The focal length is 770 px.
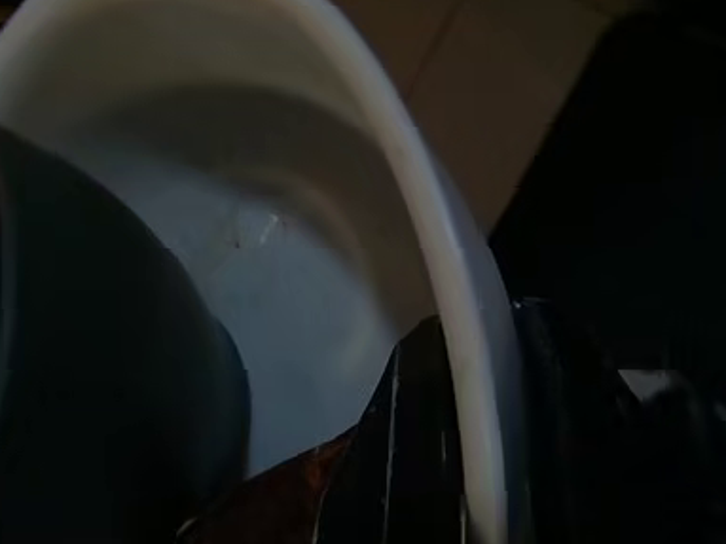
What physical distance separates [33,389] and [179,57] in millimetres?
66

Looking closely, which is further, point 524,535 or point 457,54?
point 457,54

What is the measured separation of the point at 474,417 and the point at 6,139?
8.0cm

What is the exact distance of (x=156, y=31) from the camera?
0.130 meters

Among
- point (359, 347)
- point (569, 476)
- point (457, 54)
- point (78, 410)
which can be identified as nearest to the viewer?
point (569, 476)

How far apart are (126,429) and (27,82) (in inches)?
2.72

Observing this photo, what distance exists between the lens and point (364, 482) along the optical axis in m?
0.076

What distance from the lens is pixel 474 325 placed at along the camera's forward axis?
0.076 metres

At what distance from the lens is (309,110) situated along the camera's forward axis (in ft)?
0.440

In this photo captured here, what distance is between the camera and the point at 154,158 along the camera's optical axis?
0.157 m

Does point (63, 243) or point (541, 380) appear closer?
point (541, 380)

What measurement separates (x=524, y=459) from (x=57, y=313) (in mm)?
60

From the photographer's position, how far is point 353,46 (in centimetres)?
8.7

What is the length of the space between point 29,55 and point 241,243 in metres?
0.052

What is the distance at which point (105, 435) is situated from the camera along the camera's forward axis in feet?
0.352

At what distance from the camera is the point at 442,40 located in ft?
2.705

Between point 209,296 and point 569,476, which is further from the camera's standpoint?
point 209,296

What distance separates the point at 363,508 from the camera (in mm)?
73

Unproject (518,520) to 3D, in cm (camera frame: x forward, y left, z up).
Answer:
(7.6, -1.5, -2.4)

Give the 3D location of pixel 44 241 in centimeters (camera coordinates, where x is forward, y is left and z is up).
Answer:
(10.1, 4.0, 0.4)

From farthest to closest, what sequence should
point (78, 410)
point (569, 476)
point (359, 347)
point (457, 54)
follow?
1. point (457, 54)
2. point (359, 347)
3. point (78, 410)
4. point (569, 476)

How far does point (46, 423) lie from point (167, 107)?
2.78 inches

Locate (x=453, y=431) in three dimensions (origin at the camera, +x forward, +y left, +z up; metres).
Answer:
(0.079, -0.009, -0.016)
